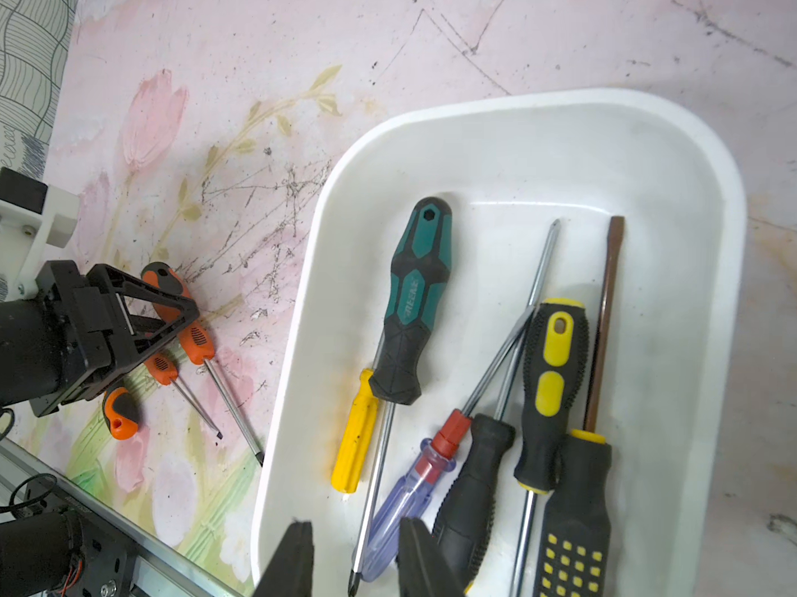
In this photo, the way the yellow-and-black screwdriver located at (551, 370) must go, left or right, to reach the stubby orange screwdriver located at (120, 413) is left.
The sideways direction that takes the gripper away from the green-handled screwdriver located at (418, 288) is left.
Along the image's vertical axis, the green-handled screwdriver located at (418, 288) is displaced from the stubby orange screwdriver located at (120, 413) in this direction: up.
